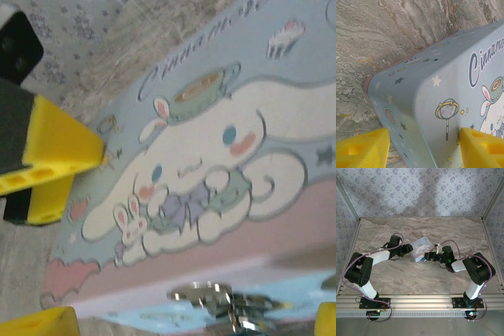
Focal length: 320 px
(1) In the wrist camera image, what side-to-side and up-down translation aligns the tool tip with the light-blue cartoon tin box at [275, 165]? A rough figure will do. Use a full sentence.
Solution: Relative to where the gripper currently aims, the light-blue cartoon tin box at [275, 165] lies 2 cm to the right and 4 cm up.
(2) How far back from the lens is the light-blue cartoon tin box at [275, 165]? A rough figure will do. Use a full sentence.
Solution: The z-distance from the camera to the light-blue cartoon tin box at [275, 165] is 9 cm.
